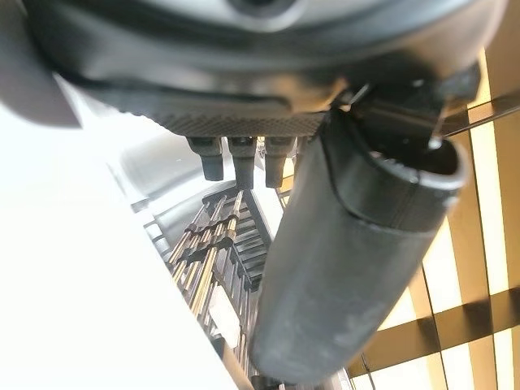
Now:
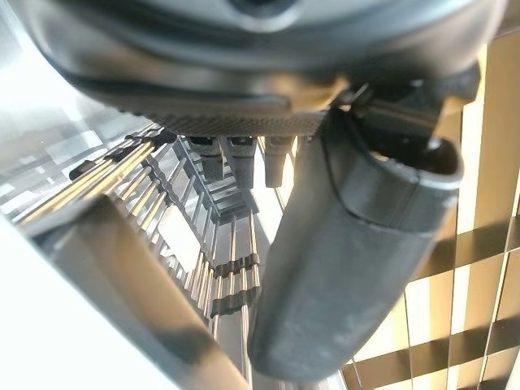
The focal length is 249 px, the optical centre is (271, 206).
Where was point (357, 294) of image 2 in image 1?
on the gripper
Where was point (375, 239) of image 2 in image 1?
on the gripper
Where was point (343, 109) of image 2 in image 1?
on the gripper
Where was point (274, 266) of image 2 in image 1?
on the gripper
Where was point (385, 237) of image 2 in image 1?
on the gripper
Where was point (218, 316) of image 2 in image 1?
out of view
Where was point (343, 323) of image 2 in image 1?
on the gripper
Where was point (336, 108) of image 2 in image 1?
on the gripper
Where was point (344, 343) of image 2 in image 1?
on the gripper
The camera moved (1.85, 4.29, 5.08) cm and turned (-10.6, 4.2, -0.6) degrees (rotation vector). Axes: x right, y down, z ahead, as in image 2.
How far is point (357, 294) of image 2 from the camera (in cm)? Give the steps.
Same point in image 1: it moves with the camera, so can't triangulate
Estimated depth ≈ 5.8 cm
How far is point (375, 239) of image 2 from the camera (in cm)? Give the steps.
Same point in image 1: it moves with the camera, so can't triangulate
Estimated depth ≈ 5.0 cm
